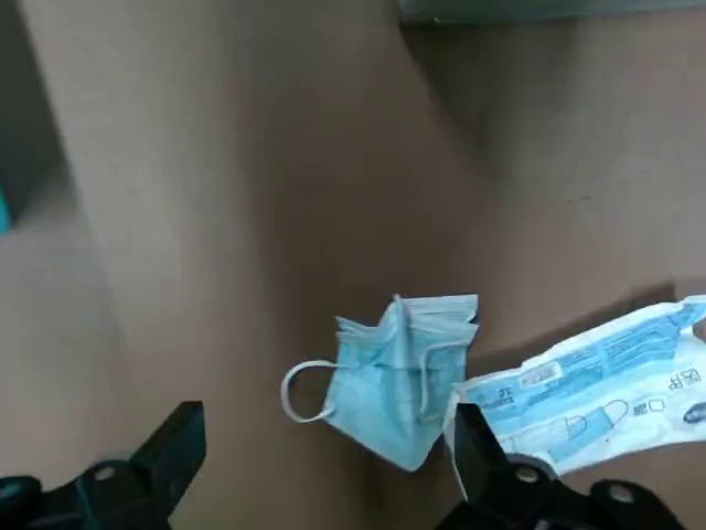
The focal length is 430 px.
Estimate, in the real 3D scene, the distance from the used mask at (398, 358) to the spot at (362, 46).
19.7 cm.
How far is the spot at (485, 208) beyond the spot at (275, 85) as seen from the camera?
4.1 cm.
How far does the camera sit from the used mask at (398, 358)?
28.8 cm.
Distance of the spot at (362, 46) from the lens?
25.3 cm.
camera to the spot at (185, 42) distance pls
24.2 cm.
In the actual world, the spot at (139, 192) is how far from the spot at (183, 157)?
3.6 cm.
